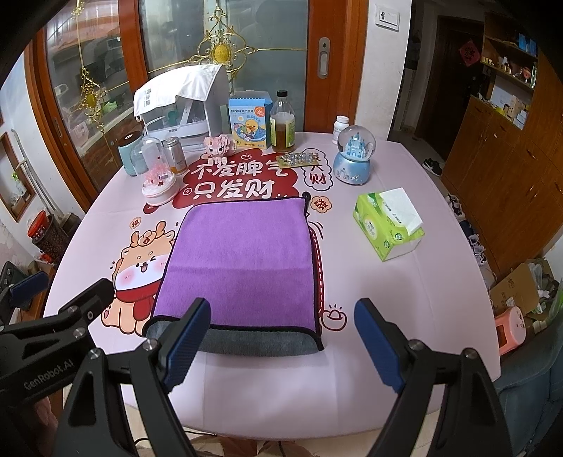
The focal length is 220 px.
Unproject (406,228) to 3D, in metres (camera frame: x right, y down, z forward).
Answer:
(0.236, -0.025, 0.362)

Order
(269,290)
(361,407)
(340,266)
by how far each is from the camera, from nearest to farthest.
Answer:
1. (361,407)
2. (269,290)
3. (340,266)

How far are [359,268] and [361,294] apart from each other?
0.054 metres

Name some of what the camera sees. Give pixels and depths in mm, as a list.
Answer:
- green tissue pack (389, 223): 372 mm

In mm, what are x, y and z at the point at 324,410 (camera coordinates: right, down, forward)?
(61, 249, 240)

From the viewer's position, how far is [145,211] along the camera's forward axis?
0.489 metres

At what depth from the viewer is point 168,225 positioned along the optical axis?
457 millimetres

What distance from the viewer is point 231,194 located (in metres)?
0.516

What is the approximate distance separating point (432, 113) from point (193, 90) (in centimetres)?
317.3

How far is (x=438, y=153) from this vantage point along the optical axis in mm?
2220

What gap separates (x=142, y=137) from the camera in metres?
0.546

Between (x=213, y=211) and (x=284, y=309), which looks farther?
(x=213, y=211)

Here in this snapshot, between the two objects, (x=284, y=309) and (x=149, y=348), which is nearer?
(x=149, y=348)

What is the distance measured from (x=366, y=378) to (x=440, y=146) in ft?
10.338

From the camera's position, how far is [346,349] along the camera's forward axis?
0.299 metres

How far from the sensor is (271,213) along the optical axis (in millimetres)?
466

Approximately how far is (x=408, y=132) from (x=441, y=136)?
708 millimetres

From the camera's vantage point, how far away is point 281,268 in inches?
15.20
